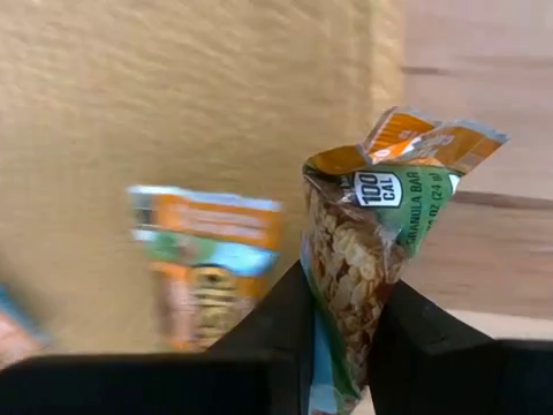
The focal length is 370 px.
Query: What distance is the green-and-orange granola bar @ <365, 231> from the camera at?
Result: About 7 cm.
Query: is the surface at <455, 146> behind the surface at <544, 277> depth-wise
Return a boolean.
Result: False
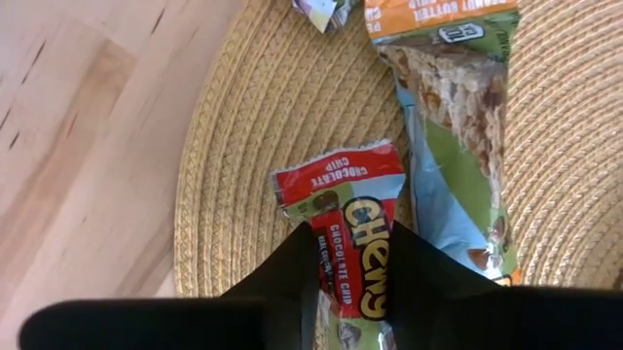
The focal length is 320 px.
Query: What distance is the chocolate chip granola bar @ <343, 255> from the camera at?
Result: About 9 cm.
